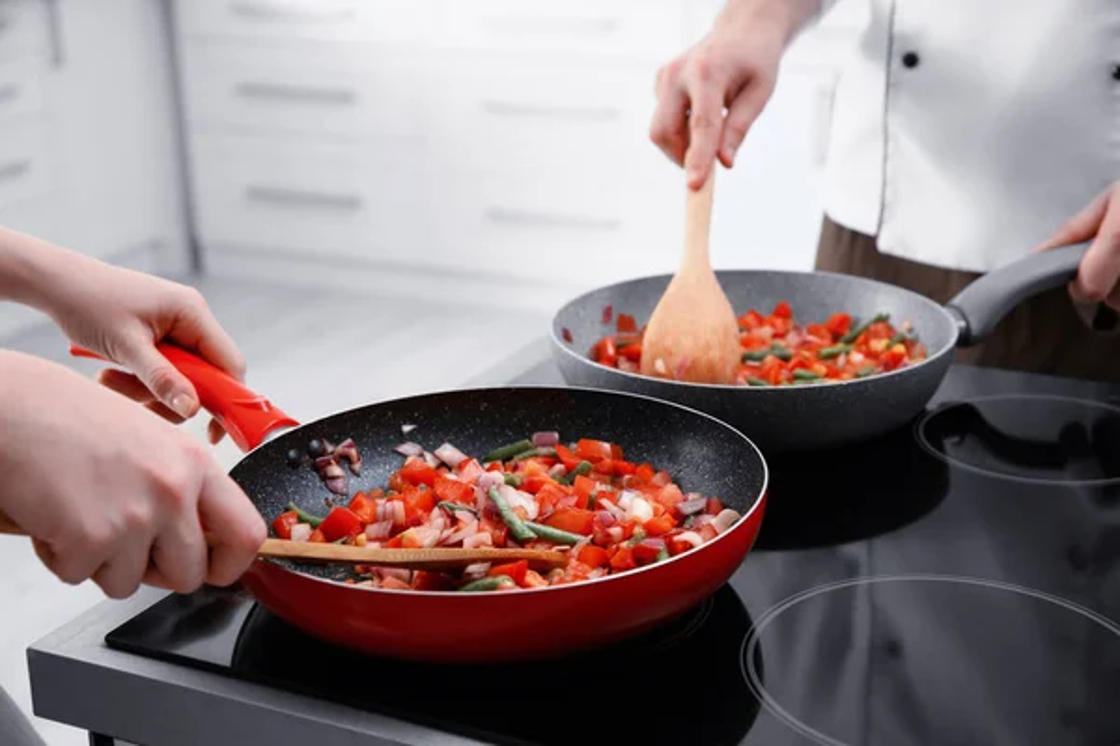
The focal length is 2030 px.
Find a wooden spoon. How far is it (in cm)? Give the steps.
Location: (693, 312)
Opposite edges: (689, 381), (714, 168)
Size in the image = sqrt((714 - 689)^2 + (381 - 168)^2) = 214 px
True size: about 14.1 cm
Depth = focal length * true size / size in the image = 2030 * 14.1 / 214 = 133.8 cm
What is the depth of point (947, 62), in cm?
161.3
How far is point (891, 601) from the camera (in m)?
1.098
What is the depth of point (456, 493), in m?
1.138
